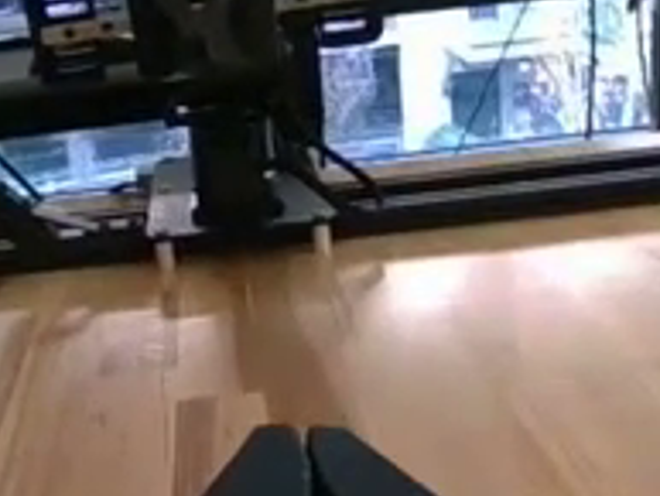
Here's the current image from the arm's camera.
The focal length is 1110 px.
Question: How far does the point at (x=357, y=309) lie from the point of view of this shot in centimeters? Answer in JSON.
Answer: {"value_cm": 65.0}

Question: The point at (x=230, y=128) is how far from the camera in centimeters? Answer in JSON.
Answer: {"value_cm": 73.4}

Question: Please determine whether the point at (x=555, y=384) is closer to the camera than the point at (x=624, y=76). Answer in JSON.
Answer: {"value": true}

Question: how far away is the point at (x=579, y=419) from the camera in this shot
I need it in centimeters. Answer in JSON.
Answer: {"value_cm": 50.6}

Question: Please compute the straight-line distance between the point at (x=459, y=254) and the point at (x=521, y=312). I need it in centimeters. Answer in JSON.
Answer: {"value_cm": 11.0}

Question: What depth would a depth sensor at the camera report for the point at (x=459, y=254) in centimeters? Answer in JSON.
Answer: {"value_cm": 72.9}

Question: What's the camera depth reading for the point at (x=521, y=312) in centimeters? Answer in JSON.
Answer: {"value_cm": 62.7}

